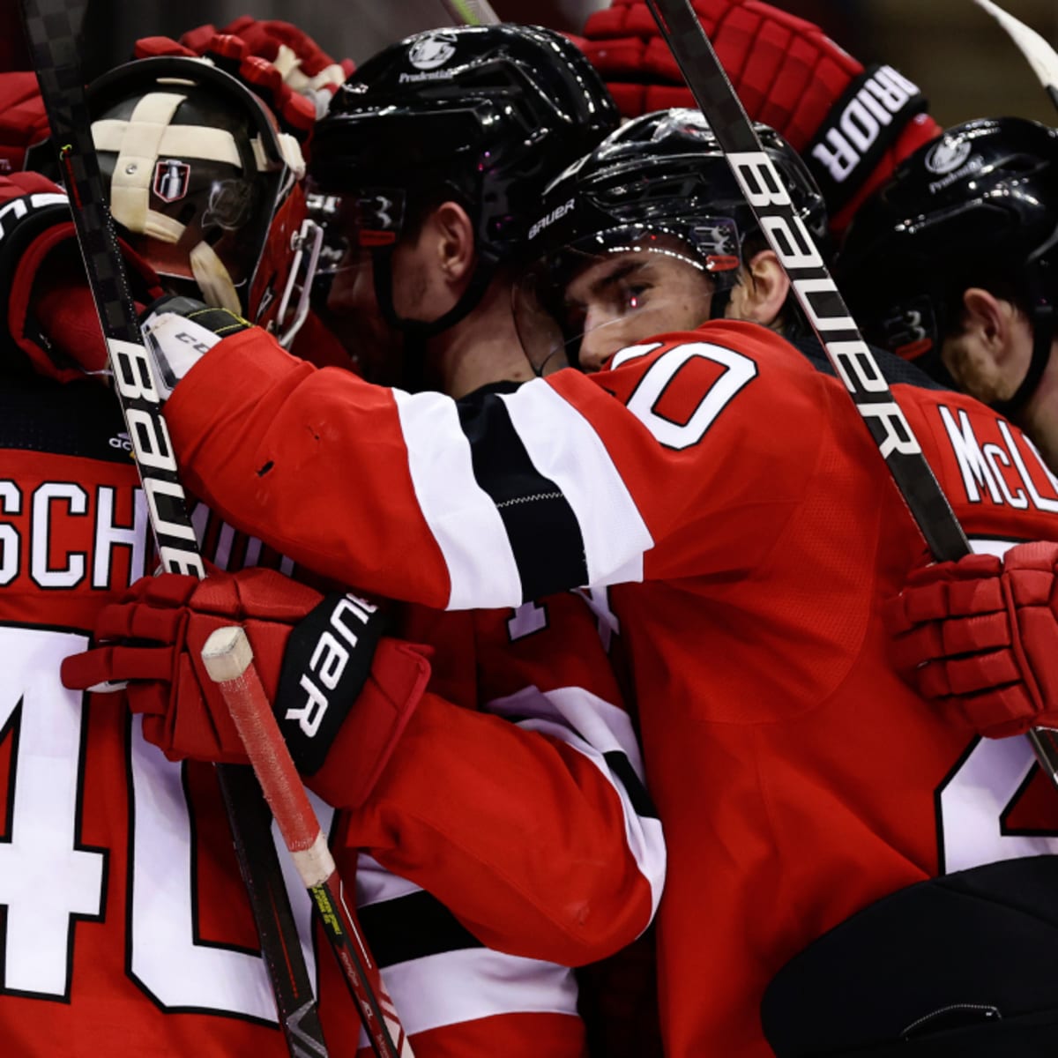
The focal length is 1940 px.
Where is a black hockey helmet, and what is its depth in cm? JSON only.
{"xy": [659, 204], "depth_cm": 201.9}
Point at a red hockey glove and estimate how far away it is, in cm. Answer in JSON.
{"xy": [293, 667], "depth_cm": 158.7}
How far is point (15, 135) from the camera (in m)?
2.221
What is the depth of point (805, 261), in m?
1.721
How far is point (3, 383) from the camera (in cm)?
168.7
